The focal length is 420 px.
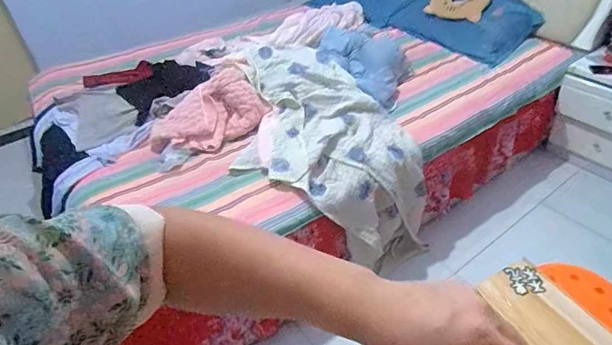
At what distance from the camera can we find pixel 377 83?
1.641 m

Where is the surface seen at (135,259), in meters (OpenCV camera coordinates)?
(-0.123, 0.062, 0.312)

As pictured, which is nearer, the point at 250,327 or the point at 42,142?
the point at 250,327

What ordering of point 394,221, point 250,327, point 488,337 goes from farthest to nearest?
point 394,221, point 250,327, point 488,337

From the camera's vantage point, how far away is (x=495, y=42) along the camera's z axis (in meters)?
1.996

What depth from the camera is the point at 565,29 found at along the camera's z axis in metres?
1.940

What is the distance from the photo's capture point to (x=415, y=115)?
5.302 ft

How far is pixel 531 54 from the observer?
191.1 centimetres

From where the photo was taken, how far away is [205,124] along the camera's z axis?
1.514m

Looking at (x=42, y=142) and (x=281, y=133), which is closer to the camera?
(x=281, y=133)

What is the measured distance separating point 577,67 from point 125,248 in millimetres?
2056

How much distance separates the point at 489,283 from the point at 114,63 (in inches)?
82.13

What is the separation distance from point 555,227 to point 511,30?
97.3 cm

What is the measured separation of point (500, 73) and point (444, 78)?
25.6 centimetres

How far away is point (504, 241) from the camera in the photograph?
1730 mm

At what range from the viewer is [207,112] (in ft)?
4.960

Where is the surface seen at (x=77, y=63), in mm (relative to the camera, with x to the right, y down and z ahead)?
(-1129, -542, 2096)

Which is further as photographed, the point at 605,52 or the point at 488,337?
the point at 605,52

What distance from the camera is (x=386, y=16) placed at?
7.600 feet

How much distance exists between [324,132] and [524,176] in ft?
3.585

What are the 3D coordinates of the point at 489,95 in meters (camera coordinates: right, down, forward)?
(0.769, -0.322, 1.694)

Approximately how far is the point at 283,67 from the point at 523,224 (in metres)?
1.220

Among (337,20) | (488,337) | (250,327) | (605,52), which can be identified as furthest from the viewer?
(337,20)
